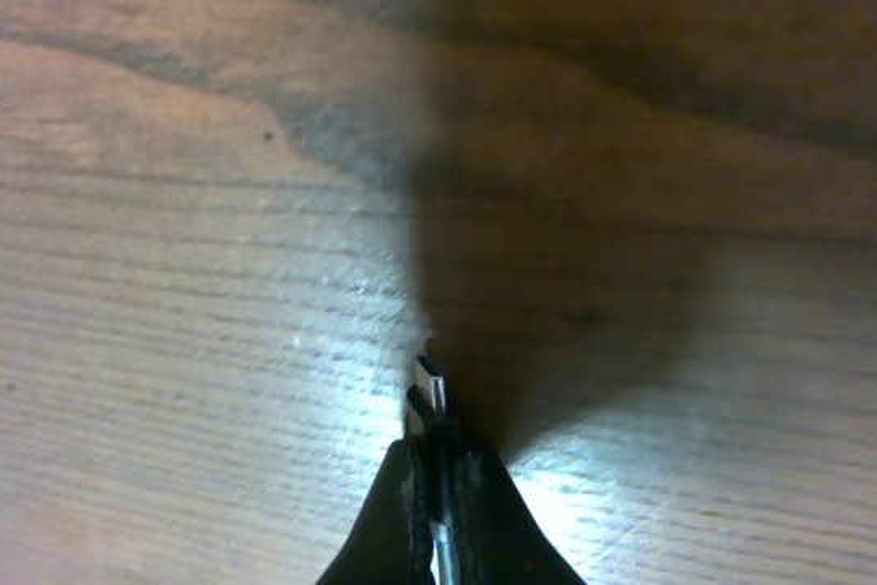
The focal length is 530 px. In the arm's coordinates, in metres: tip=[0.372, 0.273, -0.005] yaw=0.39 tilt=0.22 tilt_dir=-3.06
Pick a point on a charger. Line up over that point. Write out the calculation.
Charger: pixel (432, 385)
Going straight down, the gripper lands at: (432, 465)
Offset right in the picture: about 0.000 m
Offset up in the picture: about 0.018 m
Picture right, in the arm's axes = (cos(yaw), sin(yaw)) = (cos(0.39), sin(0.39)) = (0.925, 0.380)
Picture up, in the arm's axes = (-sin(yaw), cos(yaw)) = (-0.380, 0.925)
Move = offset right * picture right + offset up * picture up = 0.000 * (0.925, 0.380) + 0.018 * (-0.380, 0.925) = (-0.007, 0.017) m
Target = tip + move = (0.372, 0.273) + (-0.007, 0.017) = (0.365, 0.290) m
Length of the move = sqrt((-0.007)^2 + 0.017^2) = 0.018 m
Lined up already (within 0.02 m)? 0.018 < 0.02, so yes
